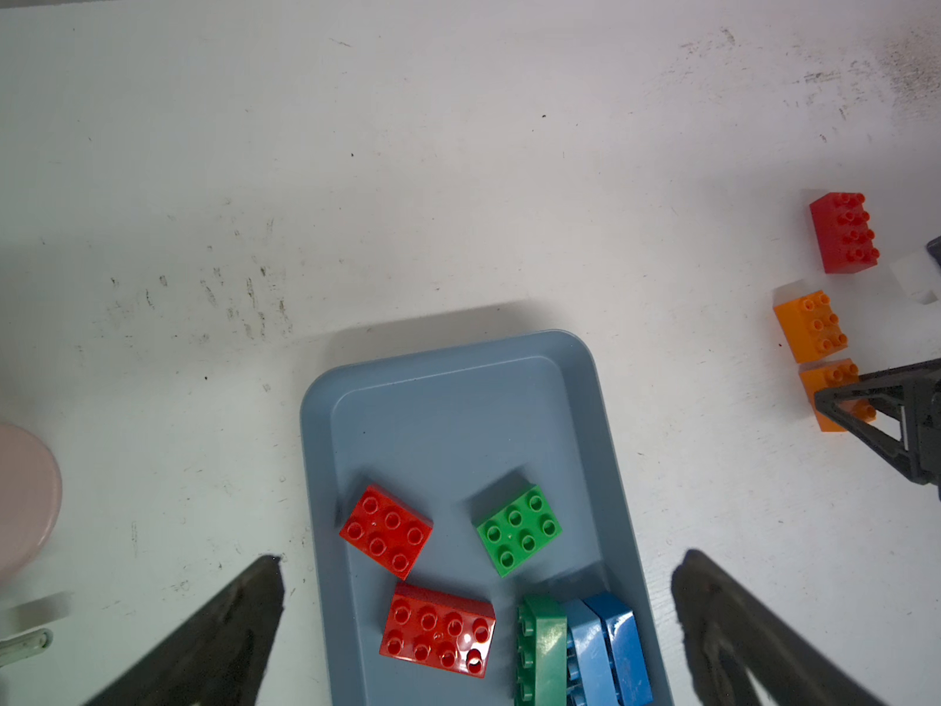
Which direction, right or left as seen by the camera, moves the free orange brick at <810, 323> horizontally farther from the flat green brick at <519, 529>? Right
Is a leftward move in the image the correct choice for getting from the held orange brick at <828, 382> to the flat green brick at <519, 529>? Yes
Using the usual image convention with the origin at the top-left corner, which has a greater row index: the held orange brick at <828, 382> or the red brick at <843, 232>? The held orange brick
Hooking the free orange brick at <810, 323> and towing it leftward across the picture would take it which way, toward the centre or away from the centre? Toward the centre
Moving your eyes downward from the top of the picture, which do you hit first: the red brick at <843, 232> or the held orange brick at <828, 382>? The red brick
